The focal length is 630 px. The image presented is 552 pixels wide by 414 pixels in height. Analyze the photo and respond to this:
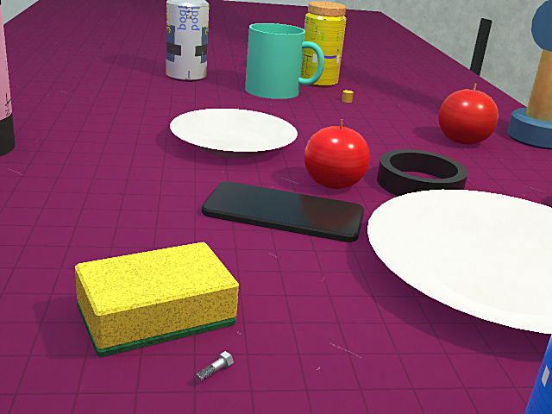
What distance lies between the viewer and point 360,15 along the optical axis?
179.8 centimetres

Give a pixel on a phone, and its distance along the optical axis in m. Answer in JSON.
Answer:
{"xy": [285, 211], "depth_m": 0.606}

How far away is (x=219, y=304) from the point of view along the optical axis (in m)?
0.44

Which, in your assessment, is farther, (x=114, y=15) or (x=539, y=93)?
(x=114, y=15)

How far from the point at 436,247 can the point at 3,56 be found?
48.1 cm

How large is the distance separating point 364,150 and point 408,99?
414 mm

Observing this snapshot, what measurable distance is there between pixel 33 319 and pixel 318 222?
26.6cm

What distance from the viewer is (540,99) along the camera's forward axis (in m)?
0.86

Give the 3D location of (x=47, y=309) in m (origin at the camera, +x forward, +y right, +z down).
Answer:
(0.451, -0.163, 0.073)

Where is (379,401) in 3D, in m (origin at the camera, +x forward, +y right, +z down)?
(0.396, 0.065, 0.122)

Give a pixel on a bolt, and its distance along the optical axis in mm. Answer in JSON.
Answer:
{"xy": [215, 366], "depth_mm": 401}

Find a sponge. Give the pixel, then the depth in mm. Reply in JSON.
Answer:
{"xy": [154, 297], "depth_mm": 413}

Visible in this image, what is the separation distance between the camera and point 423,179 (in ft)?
2.19

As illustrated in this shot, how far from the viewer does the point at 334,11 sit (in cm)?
100.0

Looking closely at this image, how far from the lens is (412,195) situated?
0.63m

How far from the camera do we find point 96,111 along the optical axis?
0.85 m

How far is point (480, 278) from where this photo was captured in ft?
1.75

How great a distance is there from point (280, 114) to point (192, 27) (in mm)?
211

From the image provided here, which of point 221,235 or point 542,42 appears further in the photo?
point 542,42

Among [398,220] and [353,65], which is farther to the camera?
[353,65]
